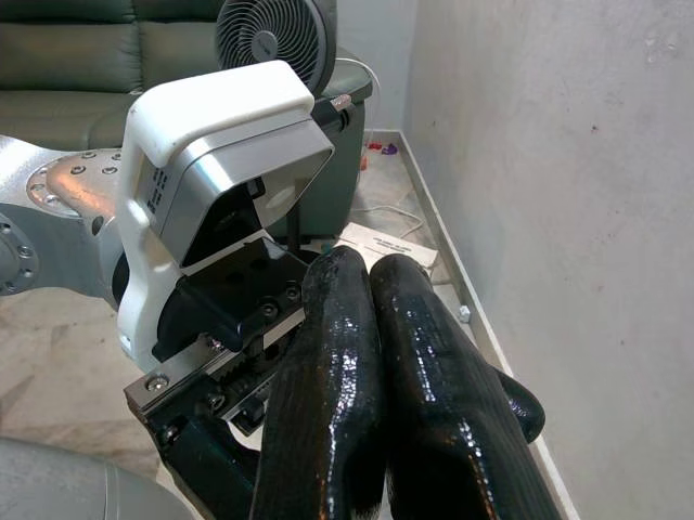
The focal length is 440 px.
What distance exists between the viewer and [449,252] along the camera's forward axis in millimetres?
1392

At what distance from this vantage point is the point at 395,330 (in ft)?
0.225

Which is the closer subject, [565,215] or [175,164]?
[175,164]

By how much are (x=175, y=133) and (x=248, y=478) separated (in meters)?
0.085

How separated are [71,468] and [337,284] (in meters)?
0.350

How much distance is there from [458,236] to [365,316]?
4.333 feet

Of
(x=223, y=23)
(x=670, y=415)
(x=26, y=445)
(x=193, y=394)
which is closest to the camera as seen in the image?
(x=193, y=394)

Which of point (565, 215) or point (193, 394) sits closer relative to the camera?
point (193, 394)

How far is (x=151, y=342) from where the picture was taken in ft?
0.513

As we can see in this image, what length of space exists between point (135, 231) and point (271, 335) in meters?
0.052

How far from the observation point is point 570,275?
2.621 feet

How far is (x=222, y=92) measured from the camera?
10.5 centimetres

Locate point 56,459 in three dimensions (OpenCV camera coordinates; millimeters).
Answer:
(-210, 151, 319)

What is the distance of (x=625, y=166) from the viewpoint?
26.17 inches

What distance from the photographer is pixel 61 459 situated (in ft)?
1.053

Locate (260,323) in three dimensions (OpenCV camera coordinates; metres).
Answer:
(-0.026, 0.022, 0.136)

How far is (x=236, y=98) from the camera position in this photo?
0.347 feet

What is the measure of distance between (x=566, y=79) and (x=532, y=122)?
4.81 inches

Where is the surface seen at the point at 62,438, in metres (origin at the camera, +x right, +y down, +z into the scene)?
(-0.634, 0.415, 0.980)

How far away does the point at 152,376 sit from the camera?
12.1 centimetres

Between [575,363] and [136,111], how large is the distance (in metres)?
0.859

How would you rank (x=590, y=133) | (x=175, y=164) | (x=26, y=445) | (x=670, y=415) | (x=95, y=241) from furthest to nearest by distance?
(x=590, y=133)
(x=670, y=415)
(x=26, y=445)
(x=95, y=241)
(x=175, y=164)
